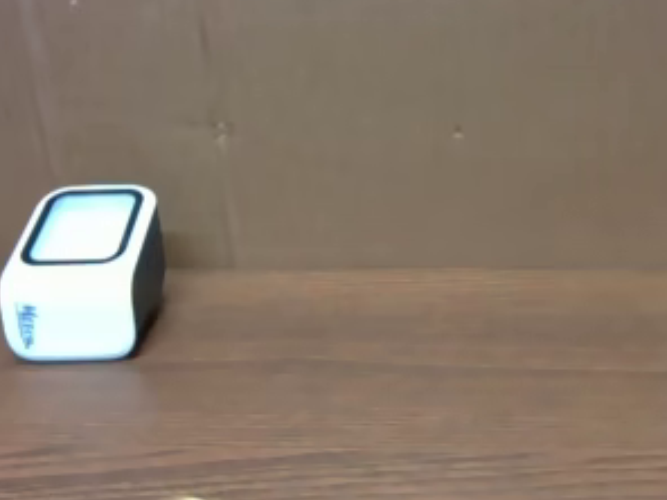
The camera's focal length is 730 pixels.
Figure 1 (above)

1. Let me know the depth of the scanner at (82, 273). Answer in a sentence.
The scanner at (82, 273) sits about 50.3 cm away.
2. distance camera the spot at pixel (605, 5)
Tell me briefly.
54.3 cm from the camera.
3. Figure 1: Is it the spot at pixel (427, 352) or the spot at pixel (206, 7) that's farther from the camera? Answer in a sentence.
The spot at pixel (206, 7) sits farther back.
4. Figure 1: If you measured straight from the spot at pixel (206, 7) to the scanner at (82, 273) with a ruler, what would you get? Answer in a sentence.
That's roughly 22.7 cm.
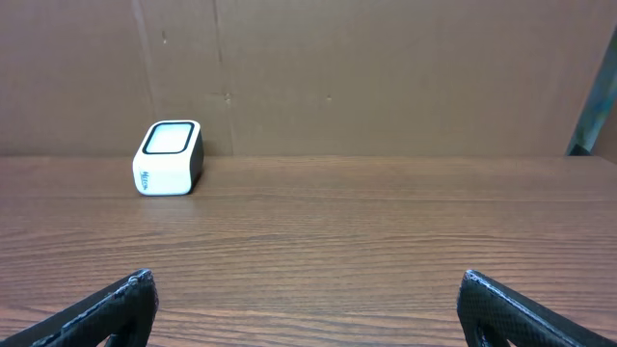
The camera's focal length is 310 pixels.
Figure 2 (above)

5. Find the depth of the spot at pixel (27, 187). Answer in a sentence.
It's roughly 53.5 cm from the lens.
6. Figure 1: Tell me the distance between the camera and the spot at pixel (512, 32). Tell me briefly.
Somewhere near 56.0 cm.
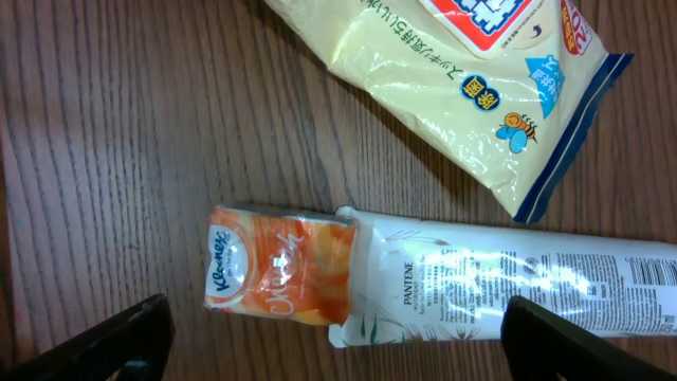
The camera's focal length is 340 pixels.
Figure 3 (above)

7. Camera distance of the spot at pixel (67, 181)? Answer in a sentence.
It's about 19.0 cm away.
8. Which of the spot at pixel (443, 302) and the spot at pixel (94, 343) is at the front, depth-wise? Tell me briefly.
the spot at pixel (94, 343)
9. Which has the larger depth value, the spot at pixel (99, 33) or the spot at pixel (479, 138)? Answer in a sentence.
I'd go with the spot at pixel (99, 33).
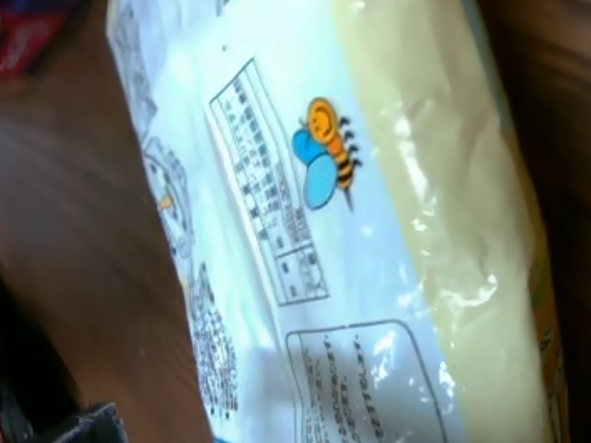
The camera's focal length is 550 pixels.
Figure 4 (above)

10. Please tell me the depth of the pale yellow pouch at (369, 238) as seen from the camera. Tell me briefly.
Roughly 7.8 cm.
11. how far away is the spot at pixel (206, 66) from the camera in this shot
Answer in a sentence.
The camera is 10.6 cm from the spot at pixel (206, 66).
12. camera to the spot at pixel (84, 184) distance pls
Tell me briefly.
Somewhere near 27.9 cm.
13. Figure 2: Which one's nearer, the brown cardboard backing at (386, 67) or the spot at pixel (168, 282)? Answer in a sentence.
The spot at pixel (168, 282) is closer.
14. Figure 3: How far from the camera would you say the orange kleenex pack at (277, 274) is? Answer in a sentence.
It's 16.2 cm away.
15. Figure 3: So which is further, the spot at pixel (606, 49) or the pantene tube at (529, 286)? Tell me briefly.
The spot at pixel (606, 49), by depth.
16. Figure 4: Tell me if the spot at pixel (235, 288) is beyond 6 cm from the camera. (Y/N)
Y
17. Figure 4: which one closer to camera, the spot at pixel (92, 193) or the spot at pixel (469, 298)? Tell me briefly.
Looks like the spot at pixel (469, 298).
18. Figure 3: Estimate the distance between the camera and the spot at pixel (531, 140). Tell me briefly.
About 15.6 cm.
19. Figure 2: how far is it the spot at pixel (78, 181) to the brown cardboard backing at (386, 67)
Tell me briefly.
About 58.6 cm.
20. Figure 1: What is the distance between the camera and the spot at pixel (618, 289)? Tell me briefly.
About 57.5 cm.
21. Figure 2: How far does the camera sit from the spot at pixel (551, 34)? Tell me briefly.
About 52.9 cm.
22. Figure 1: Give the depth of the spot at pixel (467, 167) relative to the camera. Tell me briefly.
60.2 cm, roughly.
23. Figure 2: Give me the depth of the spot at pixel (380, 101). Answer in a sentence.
I'd say 59.0 cm.
